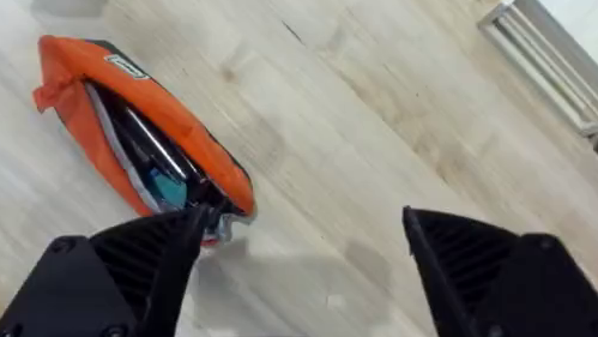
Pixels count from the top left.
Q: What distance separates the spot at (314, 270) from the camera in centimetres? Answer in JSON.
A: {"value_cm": 44.6}
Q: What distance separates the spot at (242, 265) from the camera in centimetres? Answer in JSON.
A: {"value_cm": 43.6}
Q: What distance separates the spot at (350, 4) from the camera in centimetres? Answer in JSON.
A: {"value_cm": 49.2}
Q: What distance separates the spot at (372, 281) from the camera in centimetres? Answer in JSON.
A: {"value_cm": 45.3}
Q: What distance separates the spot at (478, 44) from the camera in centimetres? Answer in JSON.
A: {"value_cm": 51.1}
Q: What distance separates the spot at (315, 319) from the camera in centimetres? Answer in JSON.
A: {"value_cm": 43.9}
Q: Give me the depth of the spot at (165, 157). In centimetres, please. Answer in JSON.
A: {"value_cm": 38.4}
